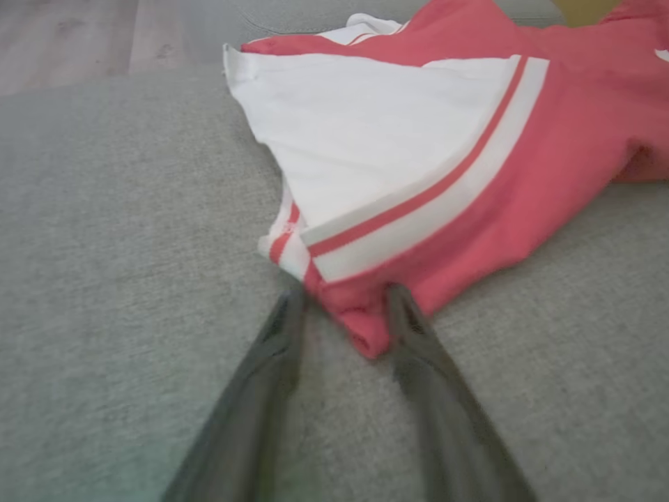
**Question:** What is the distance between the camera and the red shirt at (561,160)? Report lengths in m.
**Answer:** 0.125 m from the camera.

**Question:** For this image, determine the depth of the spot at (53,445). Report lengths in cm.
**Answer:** It's roughly 7.4 cm from the lens.

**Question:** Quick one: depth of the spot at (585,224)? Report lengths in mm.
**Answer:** Roughly 122 mm from the viewpoint.

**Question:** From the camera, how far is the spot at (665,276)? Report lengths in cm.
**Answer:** The depth is 10.7 cm.

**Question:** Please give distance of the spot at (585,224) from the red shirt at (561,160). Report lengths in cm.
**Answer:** The distance is about 2.5 cm.

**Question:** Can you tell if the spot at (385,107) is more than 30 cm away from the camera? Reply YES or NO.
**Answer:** NO

